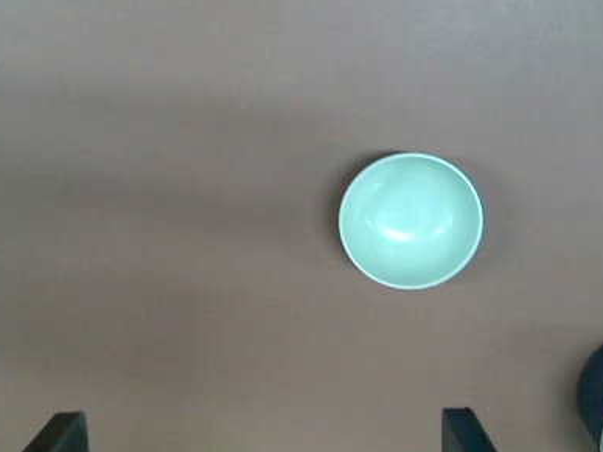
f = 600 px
right or left: to end up in the horizontal centre of the frame, which way does the green bowl at x=412, y=210 move?
[A] left [B] right
[A] left
Quick one: the green bowl at x=412, y=210 wider than 20 centimeters?
[A] No [B] Yes
[A] No
